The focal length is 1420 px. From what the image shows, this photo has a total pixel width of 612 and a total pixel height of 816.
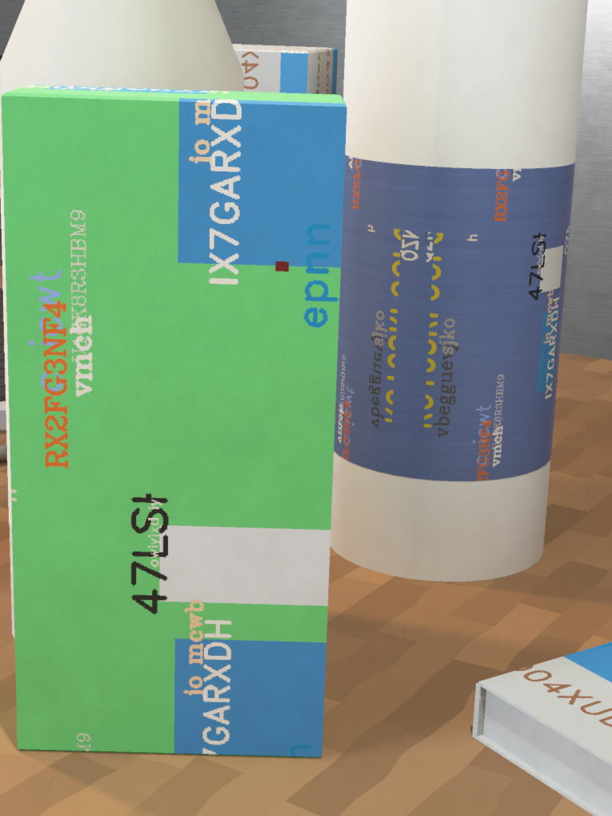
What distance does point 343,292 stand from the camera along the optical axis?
0.539m

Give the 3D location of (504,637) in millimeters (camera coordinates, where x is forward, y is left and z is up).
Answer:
(491, -69, -79)

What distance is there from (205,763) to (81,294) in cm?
13.7

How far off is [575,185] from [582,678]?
2451 mm

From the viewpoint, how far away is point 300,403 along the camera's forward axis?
0.379m

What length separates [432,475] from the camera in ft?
1.730

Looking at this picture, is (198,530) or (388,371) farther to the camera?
(388,371)

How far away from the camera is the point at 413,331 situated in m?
0.515

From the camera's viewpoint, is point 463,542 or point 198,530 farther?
point 463,542

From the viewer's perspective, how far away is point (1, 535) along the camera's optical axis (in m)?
0.570

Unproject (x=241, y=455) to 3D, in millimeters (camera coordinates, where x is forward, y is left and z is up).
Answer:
(383, 17, -13)

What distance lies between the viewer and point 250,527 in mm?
388

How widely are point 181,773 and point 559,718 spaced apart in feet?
0.349

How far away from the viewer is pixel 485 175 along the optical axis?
49.8cm

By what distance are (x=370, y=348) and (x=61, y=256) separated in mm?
182

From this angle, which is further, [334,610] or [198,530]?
[334,610]

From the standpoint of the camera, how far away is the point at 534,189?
50.5cm

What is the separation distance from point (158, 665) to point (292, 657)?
0.037 metres

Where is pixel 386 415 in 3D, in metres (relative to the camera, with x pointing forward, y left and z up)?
(0.528, -0.030, -0.003)

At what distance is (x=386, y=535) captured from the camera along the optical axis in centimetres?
54.0

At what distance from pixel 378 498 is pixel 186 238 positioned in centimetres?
19.7
